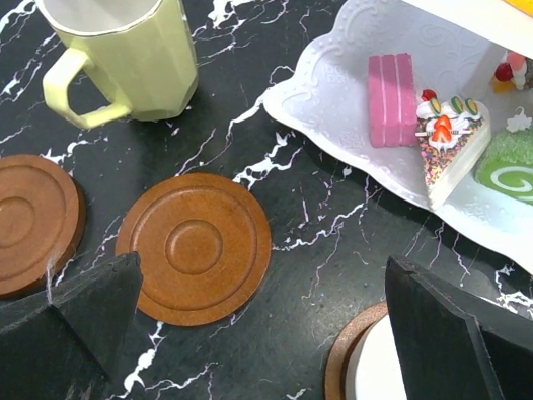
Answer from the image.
If the image were rotated 180 degrees, which side of the pink cake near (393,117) would the mug be on, left or right? right
Rotating the image by a full turn, which half holds the mug, right or left? left
If this photo were mirrored horizontally, which would appear on the right, the pink cake or the green swirl pastry? the pink cake
